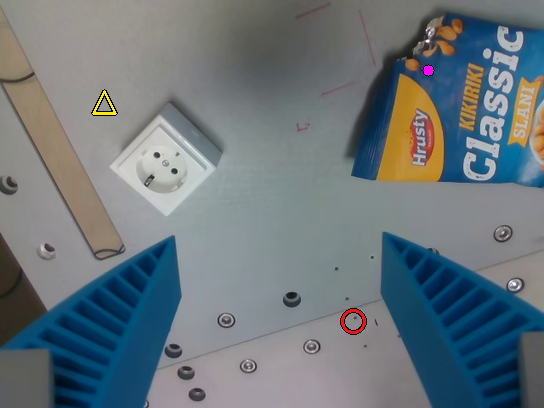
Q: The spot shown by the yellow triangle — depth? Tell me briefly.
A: 33.7 cm, roughly.
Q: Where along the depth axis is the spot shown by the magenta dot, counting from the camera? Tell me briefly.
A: Estimated at 32.4 cm.
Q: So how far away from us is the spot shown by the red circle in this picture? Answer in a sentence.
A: It's roughly 41.3 cm from the lens.
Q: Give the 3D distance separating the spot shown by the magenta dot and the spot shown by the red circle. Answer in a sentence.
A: It's about 20.2 cm.
